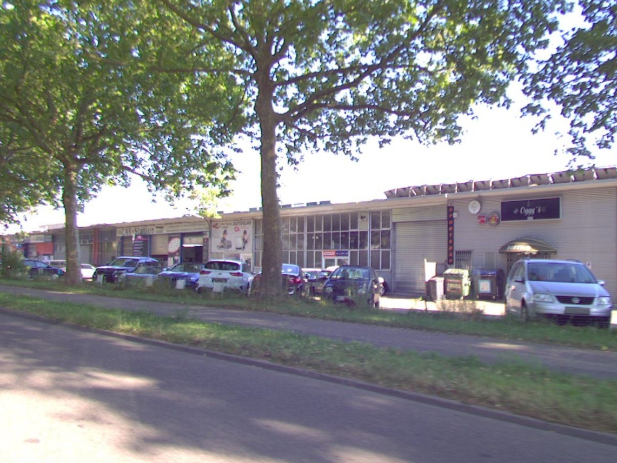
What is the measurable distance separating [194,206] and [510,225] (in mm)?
17099

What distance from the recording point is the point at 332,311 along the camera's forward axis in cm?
1394

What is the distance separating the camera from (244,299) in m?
17.8

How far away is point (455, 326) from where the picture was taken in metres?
10.7

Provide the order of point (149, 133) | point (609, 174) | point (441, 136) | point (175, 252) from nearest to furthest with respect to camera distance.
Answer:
point (441, 136), point (609, 174), point (149, 133), point (175, 252)

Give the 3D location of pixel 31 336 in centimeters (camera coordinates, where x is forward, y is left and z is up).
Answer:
(1228, 588, -219)

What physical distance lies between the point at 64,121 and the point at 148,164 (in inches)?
221

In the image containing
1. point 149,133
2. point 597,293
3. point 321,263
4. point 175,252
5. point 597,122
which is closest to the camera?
point 597,293

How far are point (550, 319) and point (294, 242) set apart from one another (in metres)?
30.1

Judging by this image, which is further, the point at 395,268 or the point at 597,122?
the point at 395,268

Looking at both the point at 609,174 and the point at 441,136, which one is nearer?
the point at 441,136

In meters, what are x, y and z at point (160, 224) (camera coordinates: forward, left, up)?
(49.31, 12.80, 0.58)

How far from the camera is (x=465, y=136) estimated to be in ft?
61.6

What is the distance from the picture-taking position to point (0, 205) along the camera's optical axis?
4407 cm

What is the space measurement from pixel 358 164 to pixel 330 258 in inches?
579

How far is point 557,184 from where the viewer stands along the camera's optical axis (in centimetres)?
2447

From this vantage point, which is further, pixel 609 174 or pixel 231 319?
pixel 609 174

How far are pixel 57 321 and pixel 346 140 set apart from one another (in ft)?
36.1

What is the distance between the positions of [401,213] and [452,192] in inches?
125

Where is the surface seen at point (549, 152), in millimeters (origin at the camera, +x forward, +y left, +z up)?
(11618, -5416, 1733)

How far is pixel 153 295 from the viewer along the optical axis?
2096 cm

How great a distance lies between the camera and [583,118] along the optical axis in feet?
37.6

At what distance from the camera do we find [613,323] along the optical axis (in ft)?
33.5
